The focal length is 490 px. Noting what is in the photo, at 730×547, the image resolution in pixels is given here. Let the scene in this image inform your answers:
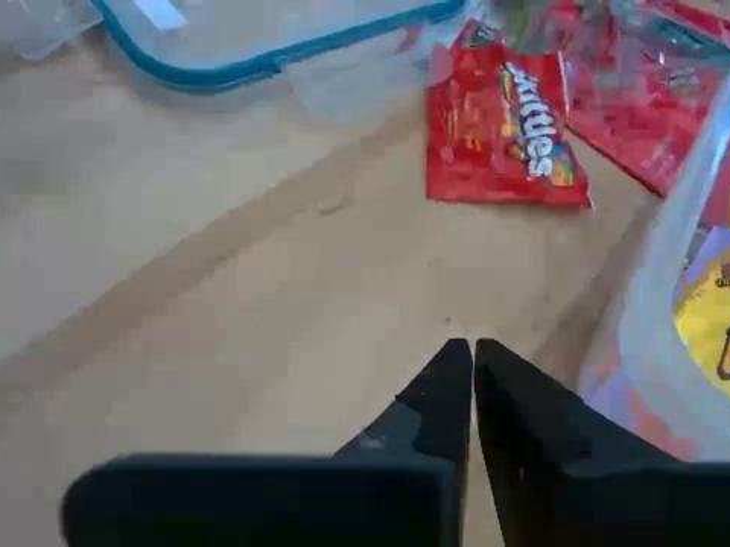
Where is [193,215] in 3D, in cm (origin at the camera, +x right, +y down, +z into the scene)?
(-5.9, -2.0, 17.9)

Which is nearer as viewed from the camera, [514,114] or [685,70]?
[514,114]

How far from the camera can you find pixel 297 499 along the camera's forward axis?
0.036m

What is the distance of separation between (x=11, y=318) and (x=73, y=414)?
0.035 meters

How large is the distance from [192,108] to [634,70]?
237 millimetres

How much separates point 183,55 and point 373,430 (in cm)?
20.2

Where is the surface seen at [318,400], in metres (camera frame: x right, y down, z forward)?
(-0.014, 0.039, 0.154)

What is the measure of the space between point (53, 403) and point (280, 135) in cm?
12.4

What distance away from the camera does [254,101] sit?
21.4 centimetres

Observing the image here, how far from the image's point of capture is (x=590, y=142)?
0.775 feet

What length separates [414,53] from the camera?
24.5 cm

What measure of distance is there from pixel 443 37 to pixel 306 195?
0.125 meters

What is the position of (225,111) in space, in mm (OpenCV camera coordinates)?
(-56, -66, 208)

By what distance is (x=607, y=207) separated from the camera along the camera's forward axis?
0.226 meters

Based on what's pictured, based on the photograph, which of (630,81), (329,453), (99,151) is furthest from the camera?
(630,81)

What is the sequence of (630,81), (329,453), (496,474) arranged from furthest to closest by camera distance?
(630,81), (329,453), (496,474)

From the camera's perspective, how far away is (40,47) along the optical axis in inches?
8.04

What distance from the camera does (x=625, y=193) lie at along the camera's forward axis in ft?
0.767

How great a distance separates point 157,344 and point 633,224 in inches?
8.20

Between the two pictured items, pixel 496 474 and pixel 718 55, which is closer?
pixel 496 474

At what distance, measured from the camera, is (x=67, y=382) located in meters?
0.143

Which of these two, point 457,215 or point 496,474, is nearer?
point 496,474

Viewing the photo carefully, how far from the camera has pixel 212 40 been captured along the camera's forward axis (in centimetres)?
22.4
